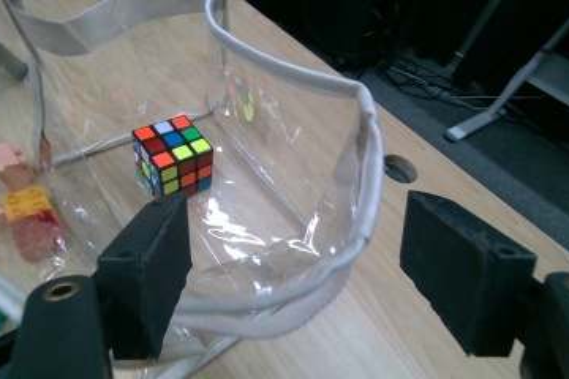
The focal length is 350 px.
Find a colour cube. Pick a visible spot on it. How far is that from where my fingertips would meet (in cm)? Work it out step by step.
Where the fingertips would meet: at (294, 209), depth ~ 11.2 cm
Colour cube: at (173, 147), depth ~ 31.1 cm
Ahead = object depth - fingertip depth = 31.1 - 11.2 = 19.9 cm
Right of the fingertips ~ -9.4 cm
Down from the fingertips ~ -4.4 cm
Total distance = sqrt(ahead**2 + right**2 + down**2) = sqrt(19.9**2 + (-9.4)**2 + (-4.4)**2) = 22.4 cm
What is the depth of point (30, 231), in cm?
27.6
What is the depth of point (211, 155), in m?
0.325
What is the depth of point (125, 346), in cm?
7.0
